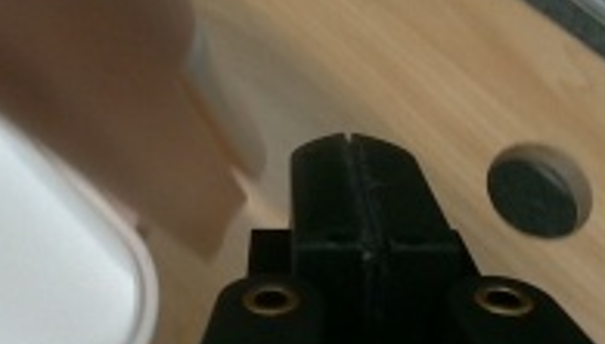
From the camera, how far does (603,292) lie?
1.001ft

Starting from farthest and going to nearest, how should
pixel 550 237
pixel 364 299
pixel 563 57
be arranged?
pixel 563 57
pixel 550 237
pixel 364 299

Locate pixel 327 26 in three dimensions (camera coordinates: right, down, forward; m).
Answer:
(0.013, -0.077, 0.356)

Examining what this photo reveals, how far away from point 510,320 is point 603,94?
31.4 centimetres

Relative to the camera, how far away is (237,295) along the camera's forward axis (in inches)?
2.91

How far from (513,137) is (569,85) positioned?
0.046m

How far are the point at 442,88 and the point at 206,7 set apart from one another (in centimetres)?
13.0

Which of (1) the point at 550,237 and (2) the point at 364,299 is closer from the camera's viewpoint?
(2) the point at 364,299

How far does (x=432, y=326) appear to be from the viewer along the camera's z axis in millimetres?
80

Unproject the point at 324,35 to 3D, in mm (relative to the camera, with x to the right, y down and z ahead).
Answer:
(11, -72, 353)

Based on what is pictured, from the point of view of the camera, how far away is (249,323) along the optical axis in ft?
0.228

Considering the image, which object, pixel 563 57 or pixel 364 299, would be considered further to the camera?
pixel 563 57

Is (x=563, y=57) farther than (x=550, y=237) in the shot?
Yes

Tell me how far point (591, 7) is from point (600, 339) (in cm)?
100.8

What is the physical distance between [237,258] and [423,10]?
17.0cm

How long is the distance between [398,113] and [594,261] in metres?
0.113

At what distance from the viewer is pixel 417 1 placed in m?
0.367

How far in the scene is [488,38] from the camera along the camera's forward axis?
359 millimetres

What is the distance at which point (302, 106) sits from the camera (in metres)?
0.334

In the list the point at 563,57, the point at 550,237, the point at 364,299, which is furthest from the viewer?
the point at 563,57

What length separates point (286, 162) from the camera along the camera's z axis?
1.054 ft

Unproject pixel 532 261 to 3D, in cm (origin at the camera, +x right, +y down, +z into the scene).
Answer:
(10.3, 4.1, 30.9)

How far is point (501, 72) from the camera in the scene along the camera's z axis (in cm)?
35.1
